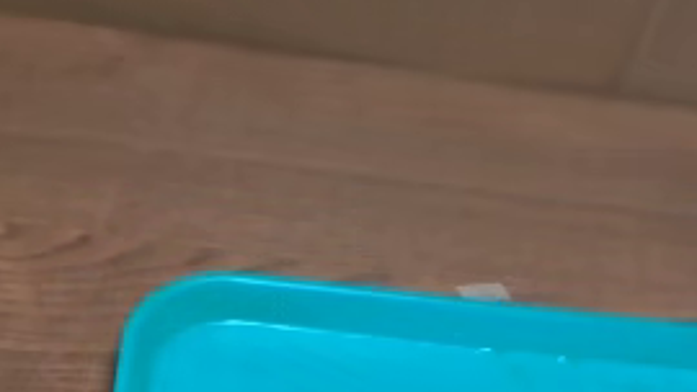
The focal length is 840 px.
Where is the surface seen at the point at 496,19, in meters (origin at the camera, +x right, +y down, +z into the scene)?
(0.106, -0.129, 0.630)

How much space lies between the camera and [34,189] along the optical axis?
410 millimetres

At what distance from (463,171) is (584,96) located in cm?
18.4

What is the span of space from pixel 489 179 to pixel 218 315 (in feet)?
0.737

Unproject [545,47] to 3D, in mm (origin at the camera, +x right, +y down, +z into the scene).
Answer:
(143, -111, 648)

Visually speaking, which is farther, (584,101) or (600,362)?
(584,101)

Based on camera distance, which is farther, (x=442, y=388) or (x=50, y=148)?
(x=50, y=148)

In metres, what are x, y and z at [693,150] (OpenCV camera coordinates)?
(0.232, -0.032, 0.618)

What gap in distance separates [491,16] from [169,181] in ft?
0.976

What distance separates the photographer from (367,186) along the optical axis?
1.589ft

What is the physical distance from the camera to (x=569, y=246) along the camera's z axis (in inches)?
18.85

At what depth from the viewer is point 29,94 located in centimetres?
48.8

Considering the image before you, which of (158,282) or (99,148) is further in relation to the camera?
(99,148)

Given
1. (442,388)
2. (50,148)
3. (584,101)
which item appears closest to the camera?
(442,388)

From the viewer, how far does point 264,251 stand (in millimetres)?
413

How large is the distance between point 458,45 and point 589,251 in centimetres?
21.8

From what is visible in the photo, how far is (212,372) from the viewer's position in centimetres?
33.4

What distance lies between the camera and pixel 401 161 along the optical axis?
519 millimetres

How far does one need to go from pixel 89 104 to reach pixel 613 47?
390 mm

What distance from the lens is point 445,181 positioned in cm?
50.9

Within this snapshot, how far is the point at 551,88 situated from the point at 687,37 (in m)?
0.103

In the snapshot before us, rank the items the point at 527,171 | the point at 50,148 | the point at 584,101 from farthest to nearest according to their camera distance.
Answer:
1. the point at 584,101
2. the point at 527,171
3. the point at 50,148

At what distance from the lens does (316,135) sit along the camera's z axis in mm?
522
